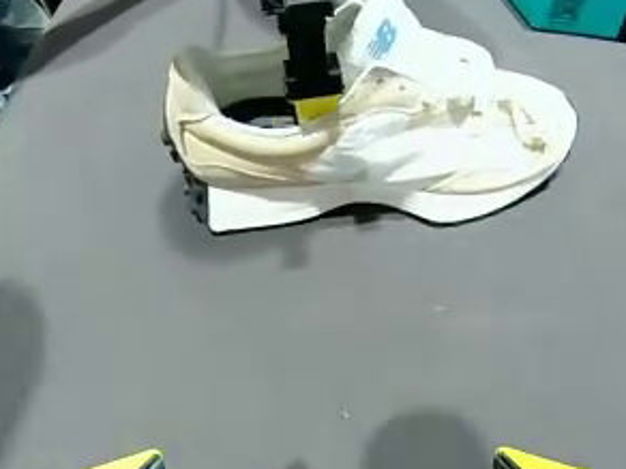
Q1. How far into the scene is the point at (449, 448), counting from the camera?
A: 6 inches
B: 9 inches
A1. B

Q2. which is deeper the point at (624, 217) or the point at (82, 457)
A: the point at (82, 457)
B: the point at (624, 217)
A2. B

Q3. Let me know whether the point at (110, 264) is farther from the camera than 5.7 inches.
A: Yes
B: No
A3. A

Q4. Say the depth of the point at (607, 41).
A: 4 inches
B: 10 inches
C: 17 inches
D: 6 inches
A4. C

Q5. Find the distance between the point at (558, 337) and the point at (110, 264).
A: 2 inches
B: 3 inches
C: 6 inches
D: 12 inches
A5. D

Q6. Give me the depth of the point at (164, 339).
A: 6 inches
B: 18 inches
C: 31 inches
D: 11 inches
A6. D

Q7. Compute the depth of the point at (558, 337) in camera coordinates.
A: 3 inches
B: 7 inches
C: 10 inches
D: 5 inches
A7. C

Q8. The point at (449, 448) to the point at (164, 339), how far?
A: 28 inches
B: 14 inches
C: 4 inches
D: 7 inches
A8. D

